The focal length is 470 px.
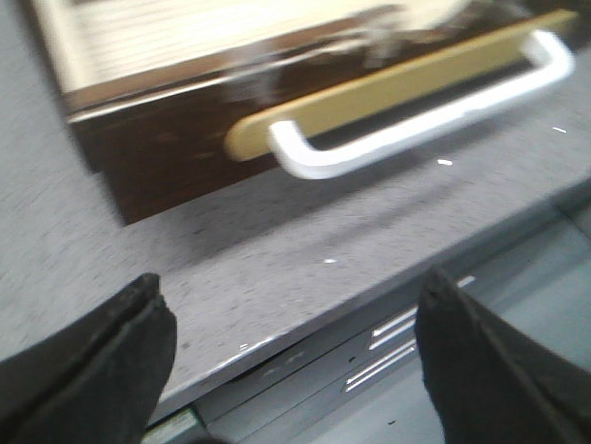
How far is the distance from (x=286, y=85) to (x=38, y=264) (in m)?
0.239

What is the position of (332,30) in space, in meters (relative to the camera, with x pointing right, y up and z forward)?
(0.015, 0.077, 0.189)

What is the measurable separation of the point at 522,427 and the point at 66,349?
7.2 cm

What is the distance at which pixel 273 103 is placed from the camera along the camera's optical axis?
0.652ft

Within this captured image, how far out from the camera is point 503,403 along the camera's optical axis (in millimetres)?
79

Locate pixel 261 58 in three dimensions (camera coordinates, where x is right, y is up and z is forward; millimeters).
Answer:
(-13, 62, 178)

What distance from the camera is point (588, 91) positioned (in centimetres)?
45.4

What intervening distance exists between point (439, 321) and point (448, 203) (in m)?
0.292

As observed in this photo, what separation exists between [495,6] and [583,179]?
0.821 ft

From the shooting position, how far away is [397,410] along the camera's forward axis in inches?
47.42

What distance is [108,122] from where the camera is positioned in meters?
0.166

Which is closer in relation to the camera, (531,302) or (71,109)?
(71,109)

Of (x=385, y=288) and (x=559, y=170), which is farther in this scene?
(x=559, y=170)

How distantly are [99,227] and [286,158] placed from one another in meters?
0.204

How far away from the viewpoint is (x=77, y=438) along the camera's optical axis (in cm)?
7.6

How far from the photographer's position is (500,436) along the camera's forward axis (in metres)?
0.080

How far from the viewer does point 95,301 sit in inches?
12.72

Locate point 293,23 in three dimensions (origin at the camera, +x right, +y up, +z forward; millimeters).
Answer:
(-1, 122, 289)

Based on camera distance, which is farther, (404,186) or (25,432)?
(404,186)

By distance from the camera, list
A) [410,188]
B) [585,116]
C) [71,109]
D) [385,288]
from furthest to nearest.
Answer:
[585,116] > [410,188] > [385,288] > [71,109]

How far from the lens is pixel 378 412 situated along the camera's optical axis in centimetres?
119.9

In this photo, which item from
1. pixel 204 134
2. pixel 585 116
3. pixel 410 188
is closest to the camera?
pixel 204 134

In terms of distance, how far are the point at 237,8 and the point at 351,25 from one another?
0.422 ft
